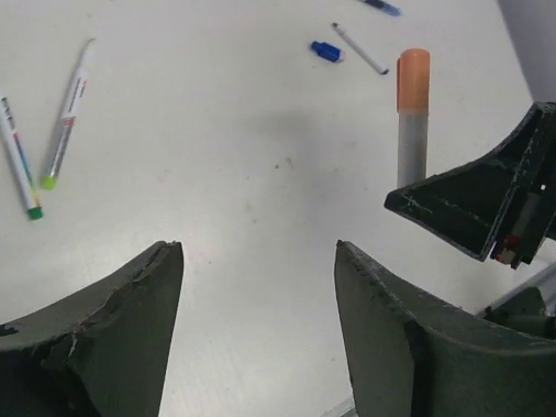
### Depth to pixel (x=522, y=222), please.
26.1 cm

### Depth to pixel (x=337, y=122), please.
47.0 cm

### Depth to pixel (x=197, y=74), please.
39.2 cm

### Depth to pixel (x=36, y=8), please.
32.7 cm

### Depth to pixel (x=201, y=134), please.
38.3 cm

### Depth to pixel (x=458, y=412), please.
6.0 cm

